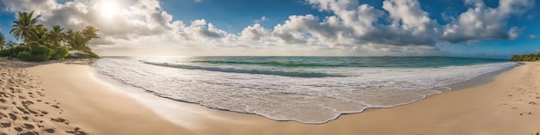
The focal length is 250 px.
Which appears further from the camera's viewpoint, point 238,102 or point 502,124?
point 238,102

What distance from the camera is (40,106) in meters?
5.79

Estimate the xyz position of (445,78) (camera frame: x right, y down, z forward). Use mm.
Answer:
(11991, 766, 16781)

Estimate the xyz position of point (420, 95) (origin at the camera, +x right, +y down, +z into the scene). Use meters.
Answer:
(5.99, 1.13, 9.78)

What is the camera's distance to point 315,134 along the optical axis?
17.3 feet

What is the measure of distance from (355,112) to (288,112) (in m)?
1.94

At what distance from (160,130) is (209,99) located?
346cm

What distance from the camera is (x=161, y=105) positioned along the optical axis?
24.8 ft

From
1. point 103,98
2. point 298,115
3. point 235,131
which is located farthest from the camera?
point 103,98

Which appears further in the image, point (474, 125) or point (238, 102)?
point (238, 102)

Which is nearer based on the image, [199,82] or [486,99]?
[486,99]

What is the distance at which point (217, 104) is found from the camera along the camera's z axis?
7.90 meters

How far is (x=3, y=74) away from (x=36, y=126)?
941 centimetres

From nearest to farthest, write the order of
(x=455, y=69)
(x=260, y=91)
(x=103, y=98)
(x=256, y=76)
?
(x=103, y=98) < (x=260, y=91) < (x=256, y=76) < (x=455, y=69)

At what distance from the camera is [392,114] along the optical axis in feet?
22.3

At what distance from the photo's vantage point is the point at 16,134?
12.4 ft

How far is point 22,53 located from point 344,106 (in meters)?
43.0

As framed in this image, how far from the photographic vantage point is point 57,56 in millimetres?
40688

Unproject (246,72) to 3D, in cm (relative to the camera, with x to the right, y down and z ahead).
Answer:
(-229, 50, 2369)

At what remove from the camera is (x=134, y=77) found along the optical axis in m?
15.2

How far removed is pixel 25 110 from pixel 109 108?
5.64ft

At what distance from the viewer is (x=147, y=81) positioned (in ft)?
44.5

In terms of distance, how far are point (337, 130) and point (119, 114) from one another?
529cm
